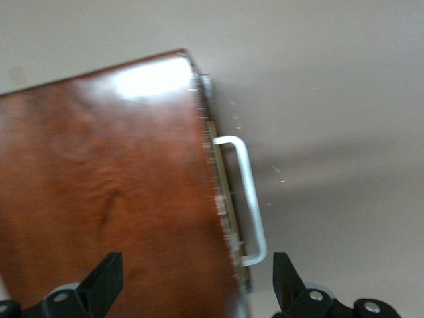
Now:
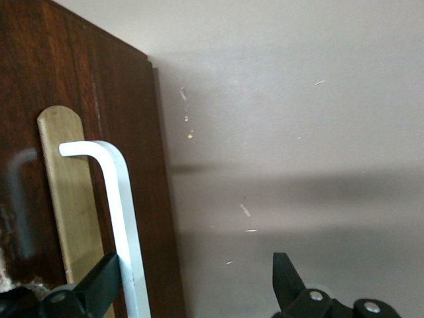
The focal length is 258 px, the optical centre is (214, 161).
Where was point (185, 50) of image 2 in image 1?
[232, 73]
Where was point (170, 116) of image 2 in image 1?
[224, 116]
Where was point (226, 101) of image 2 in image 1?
[260, 104]
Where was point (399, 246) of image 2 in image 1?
[361, 177]
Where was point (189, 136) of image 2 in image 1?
[237, 128]
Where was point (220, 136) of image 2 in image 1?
[257, 125]
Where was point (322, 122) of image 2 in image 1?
[317, 113]
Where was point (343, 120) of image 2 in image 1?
[328, 110]
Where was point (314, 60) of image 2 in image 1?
[310, 77]
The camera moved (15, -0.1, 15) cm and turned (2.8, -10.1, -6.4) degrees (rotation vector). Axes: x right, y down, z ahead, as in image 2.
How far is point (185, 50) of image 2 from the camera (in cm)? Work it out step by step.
Same point in image 1: (232, 73)
Lens distortion: small
With the camera's turn undone = (232, 73) rotated by (-2.8, 10.1, 6.4) degrees = (287, 89)
Parallax in x = 287 - 185 = 102 px
Pixels from centre = 287 - 214 = 73 px
Depth = (focal length × move right - pixels from centre × move ahead) / parallax = (258 × 15 - 73 × 15) / 102 = (3870 - 1095) / 102 = 2775 / 102 = 27.2 cm
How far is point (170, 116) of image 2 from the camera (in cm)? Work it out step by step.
Same point in image 1: (224, 116)
Lens distortion: small
With the camera's turn undone = (224, 116) rotated by (-2.8, 10.1, 6.4) degrees = (274, 132)
Parallax in x = 274 - 170 = 104 px
Pixels from centre = 274 - 214 = 60 px
Depth = (focal length × move right - pixels from centre × move ahead) / parallax = (258 × 15 - 60 × 15) / 104 = (3870 - 900) / 104 = 2970 / 104 = 28.6 cm
